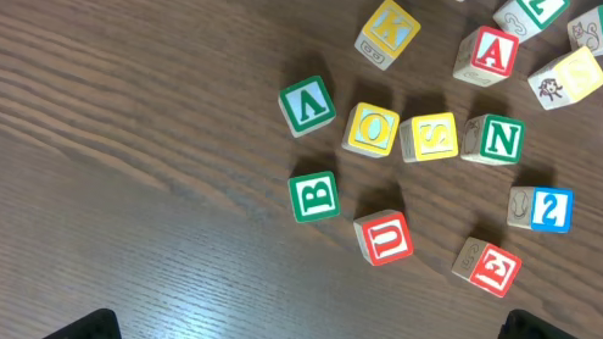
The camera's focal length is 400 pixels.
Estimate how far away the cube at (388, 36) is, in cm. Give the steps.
Real span ≈ 3.0 cm
Endpoints: (369, 20), (404, 49)
Apparent span = √((404 - 369)² + (49 - 20)²) = 45 px
Depth = focal length × real span / apparent span = 400 × 3.0 / 45 = 26.7 cm
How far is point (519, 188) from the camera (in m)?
0.293
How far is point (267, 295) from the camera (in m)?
0.294
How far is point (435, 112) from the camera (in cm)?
29.9
